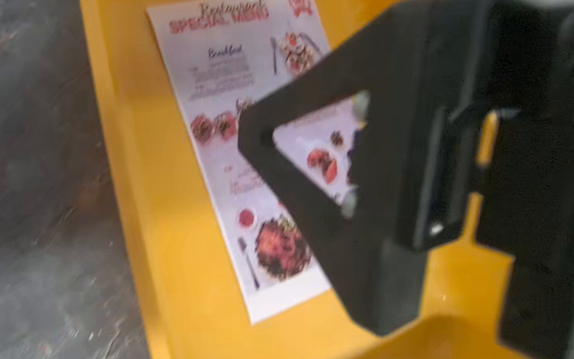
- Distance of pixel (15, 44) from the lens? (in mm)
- 227 millimeters
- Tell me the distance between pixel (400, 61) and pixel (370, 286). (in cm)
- 4.8 centimeters
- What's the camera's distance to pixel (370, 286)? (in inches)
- 4.2 inches
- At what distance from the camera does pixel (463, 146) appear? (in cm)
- 9.5 centimeters
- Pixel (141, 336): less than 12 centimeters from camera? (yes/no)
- No
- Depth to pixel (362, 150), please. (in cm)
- 10.6 centimeters
